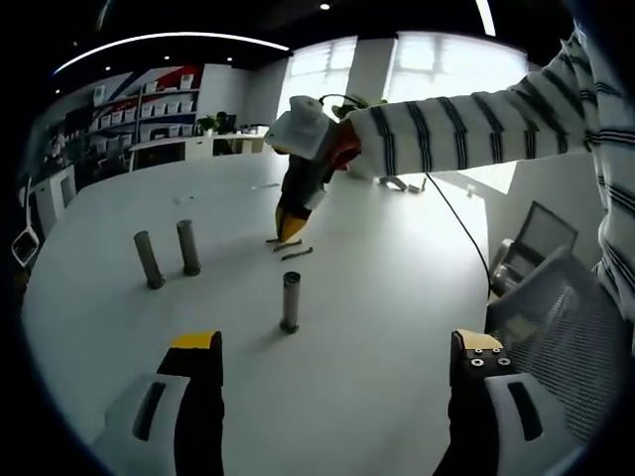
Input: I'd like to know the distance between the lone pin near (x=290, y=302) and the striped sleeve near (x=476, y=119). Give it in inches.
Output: ~11.2 in.
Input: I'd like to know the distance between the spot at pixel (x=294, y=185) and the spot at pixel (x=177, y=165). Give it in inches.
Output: ~29.9 in.
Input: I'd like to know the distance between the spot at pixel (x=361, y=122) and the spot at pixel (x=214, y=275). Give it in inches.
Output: ~10.4 in.
